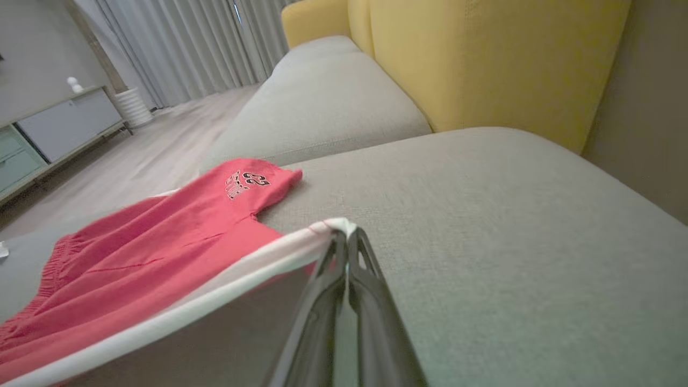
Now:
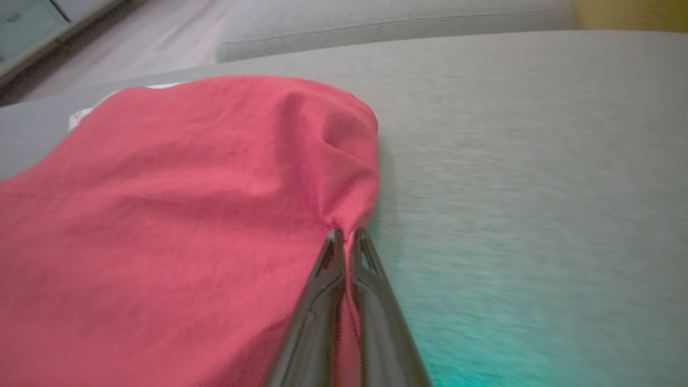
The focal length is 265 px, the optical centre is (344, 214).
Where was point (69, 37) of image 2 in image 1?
[45, 176]
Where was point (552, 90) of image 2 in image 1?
[390, 173]
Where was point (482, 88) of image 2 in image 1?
[357, 178]
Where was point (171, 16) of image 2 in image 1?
[146, 151]
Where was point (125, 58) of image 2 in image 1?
[103, 189]
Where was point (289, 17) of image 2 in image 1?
[250, 150]
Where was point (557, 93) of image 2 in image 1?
[392, 174]
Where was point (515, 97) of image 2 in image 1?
[371, 180]
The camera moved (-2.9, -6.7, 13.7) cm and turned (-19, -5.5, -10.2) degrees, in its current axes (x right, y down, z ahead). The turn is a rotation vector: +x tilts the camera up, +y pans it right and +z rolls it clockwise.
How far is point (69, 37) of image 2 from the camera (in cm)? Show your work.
In image 1: (45, 176)
Lens distortion: too large to triangulate
Depth ≈ 182.6 cm
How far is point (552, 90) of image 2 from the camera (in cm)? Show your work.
In image 1: (390, 173)
Lens distortion: small
With the camera's turn undone = (390, 173) rotated by (19, 5.5, 10.2) degrees = (440, 86)
Parallax in x = 440 − 552 = -112 px
Pixels from centre = 440 − 344 = 96 px
Depth = (focal length × move right − pixels from centre × move ahead) ÷ parallax = (265 × (-2.9) − 96 × 13.7) ÷ (-112) = (-768.5 − 1315.2) ÷ (-112) = -2083.7 ÷ (-112) = 18.6 cm
